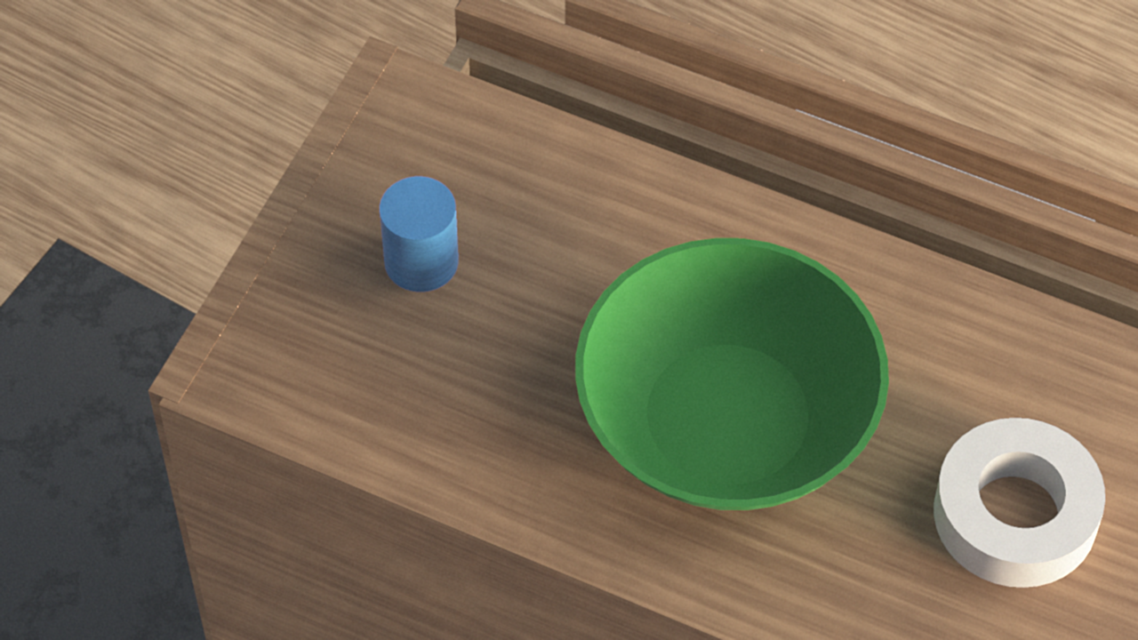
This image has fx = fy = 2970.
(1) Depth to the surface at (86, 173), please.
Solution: Approx. 2.92 meters.
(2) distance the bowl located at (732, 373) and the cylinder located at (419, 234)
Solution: Approx. 0.13 meters.
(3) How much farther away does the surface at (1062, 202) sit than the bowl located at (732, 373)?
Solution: Approx. 0.23 meters.
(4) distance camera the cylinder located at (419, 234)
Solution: Approx. 1.12 meters.
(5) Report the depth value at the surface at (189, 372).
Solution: Approx. 1.13 meters.
